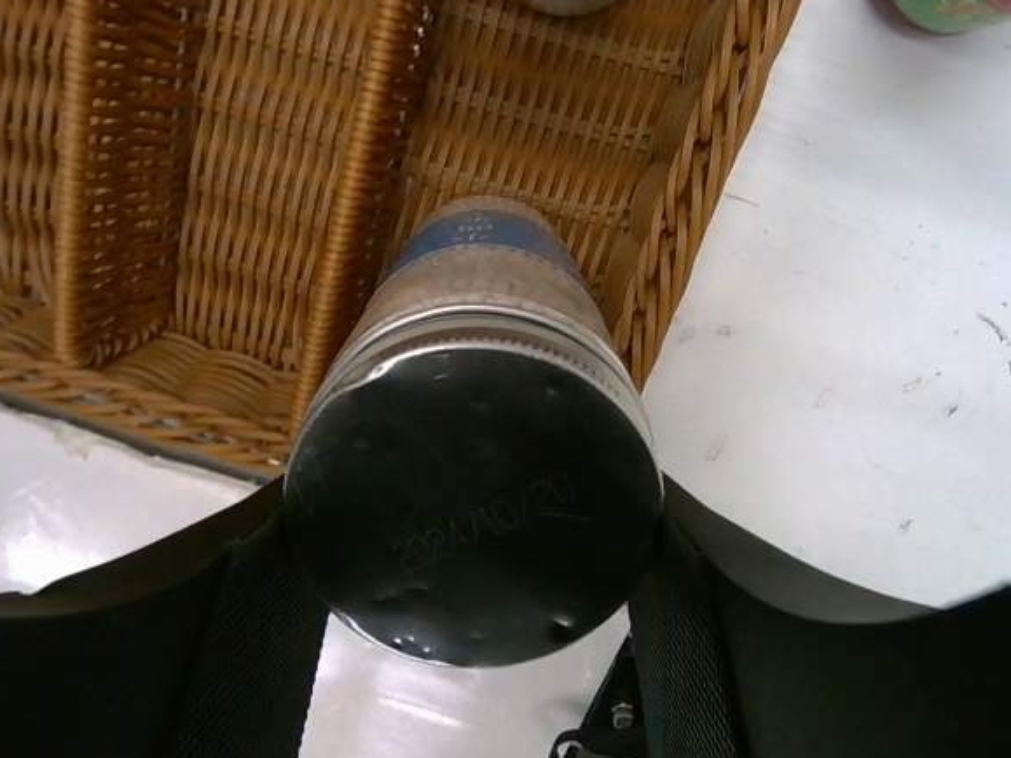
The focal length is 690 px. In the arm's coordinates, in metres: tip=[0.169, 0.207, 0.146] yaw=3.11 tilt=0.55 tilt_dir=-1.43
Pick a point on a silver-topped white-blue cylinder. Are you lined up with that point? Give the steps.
Silver-topped white-blue cylinder: at (474, 482)
Where the gripper would land: (483, 463)
Gap right in the picture ≈ 0.004 m
Gap up in the picture ≈ 0.019 m (measured parallel to the ground, though from here the point appears below the landing spot)
Picture right, in the arm's axes = (cos(yaw), sin(yaw)) = (cos(3.11), sin(3.11)) = (-1.000, 0.032)
Picture up, in the arm's axes = (-sin(yaw), cos(yaw)) = (-0.032, -1.000)
Move = gap right · picture right + gap up · picture up = 0.004 · (-1.000, 0.032) + 0.019 · (-0.032, -1.000) = (-0.005, -0.019) m
Target = tip + move = (0.169, 0.207) + (-0.005, -0.019) = (0.164, 0.188) m
Length of the move = √((-0.005)² + (-0.019)²) = 0.01965 m
Lined up (within 0.02 m)? 0.01965 < 0.02, so yes
